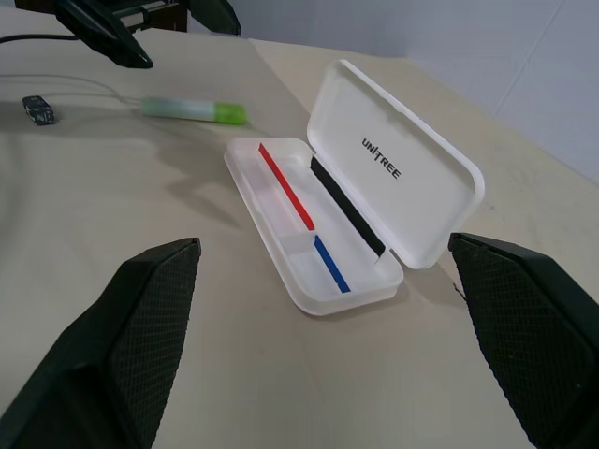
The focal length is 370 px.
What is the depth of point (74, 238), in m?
0.250
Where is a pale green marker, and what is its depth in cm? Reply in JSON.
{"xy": [192, 108], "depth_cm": 40.7}
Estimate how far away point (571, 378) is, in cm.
5.9
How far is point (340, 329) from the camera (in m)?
0.232
